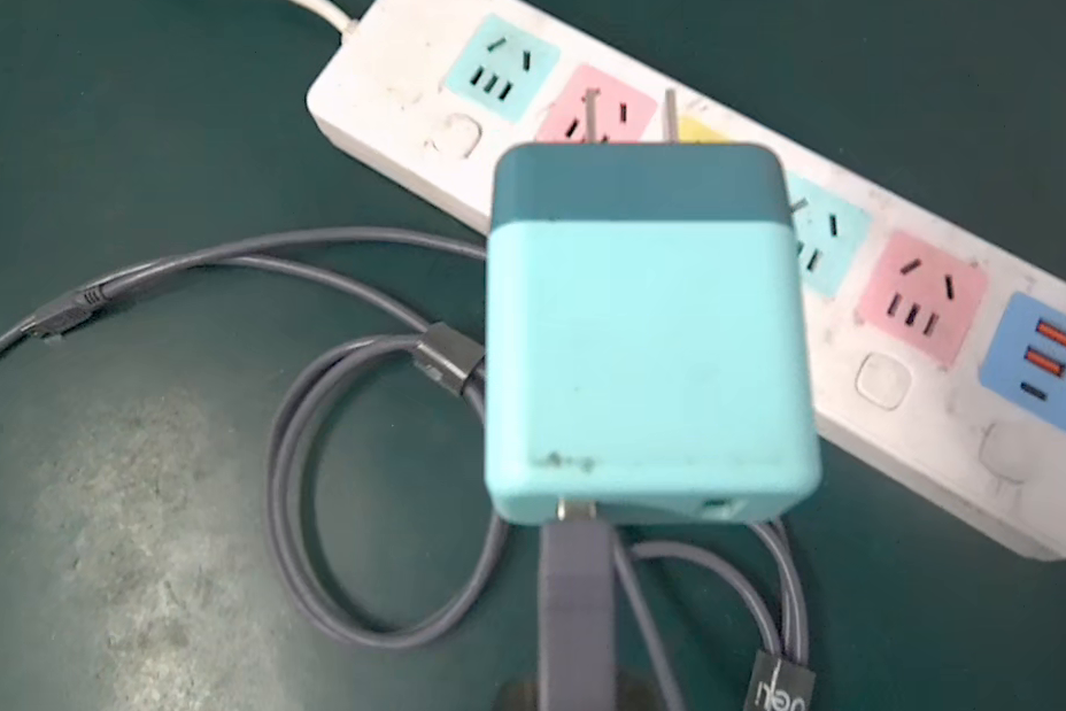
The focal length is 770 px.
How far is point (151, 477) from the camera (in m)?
0.29
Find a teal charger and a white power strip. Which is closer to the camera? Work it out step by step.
Teal charger: at (647, 369), depth ≈ 9.2 cm
White power strip: at (976, 369), depth ≈ 25.8 cm
Depths: 9.2 < 25.8
Closer: teal charger
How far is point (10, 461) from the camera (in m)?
0.29
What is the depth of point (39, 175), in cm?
32.8
